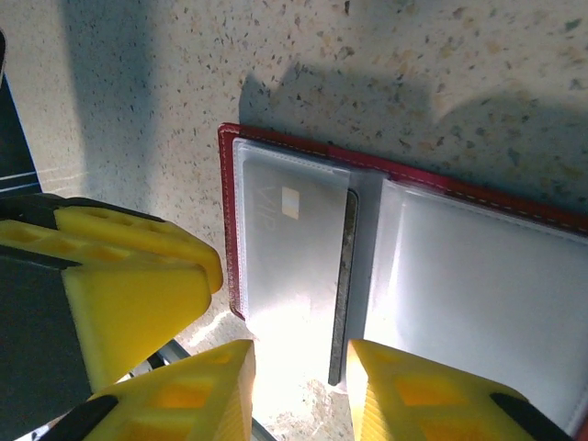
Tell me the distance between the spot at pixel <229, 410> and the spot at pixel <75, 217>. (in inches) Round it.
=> 4 in.
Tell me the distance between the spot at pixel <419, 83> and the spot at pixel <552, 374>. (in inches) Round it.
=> 3 in.
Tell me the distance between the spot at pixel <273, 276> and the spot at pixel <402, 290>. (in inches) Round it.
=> 2 in.
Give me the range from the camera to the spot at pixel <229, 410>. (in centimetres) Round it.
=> 6 cm.
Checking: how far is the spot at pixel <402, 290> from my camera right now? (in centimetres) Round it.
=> 11 cm.
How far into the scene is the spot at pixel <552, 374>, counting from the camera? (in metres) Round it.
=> 0.09 m.
